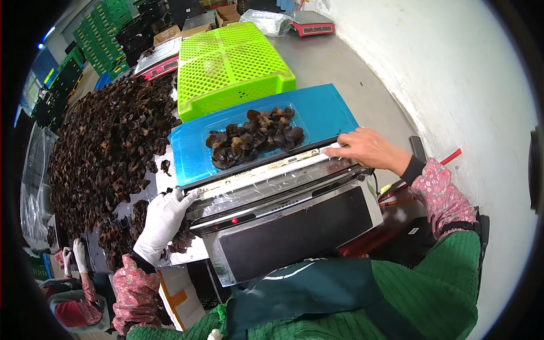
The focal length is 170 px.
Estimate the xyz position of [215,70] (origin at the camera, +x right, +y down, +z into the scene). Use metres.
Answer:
(-0.207, -0.334, 0.486)

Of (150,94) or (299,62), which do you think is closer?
(150,94)

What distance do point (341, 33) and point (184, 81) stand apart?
3.297 ft

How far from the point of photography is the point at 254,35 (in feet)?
1.84

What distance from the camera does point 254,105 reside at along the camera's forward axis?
1.450 feet

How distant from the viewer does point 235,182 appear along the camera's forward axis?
1.228 feet

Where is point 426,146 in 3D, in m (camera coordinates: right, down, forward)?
(0.740, -0.119, 0.619)

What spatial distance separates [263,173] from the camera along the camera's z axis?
38.4 cm

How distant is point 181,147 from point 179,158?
3.2 cm

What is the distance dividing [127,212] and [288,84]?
2.394 feet

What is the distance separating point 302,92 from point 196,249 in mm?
573

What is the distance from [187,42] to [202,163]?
2.123 feet

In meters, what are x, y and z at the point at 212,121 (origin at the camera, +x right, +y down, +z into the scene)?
(-0.165, -0.125, 0.412)

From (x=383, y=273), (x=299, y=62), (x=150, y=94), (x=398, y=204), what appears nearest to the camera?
(x=383, y=273)

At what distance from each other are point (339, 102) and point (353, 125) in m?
0.08

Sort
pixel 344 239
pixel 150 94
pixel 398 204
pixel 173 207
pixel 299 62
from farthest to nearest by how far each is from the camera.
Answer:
pixel 398 204, pixel 299 62, pixel 150 94, pixel 344 239, pixel 173 207

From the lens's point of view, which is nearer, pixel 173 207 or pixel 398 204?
pixel 173 207

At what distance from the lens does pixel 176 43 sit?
667 mm

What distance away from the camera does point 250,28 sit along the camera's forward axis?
58.9cm

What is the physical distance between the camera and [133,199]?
491 mm

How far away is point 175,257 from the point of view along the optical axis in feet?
1.45

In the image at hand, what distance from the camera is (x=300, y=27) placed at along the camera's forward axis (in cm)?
76.5

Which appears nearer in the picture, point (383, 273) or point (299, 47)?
point (383, 273)
